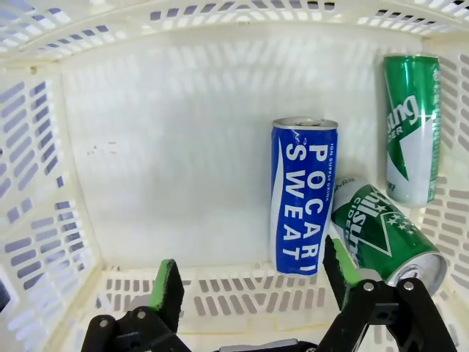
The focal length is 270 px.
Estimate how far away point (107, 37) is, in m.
0.171
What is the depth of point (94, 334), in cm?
7.7
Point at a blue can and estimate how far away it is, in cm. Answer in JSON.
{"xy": [304, 196], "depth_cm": 19.2}
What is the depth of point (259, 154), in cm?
23.4
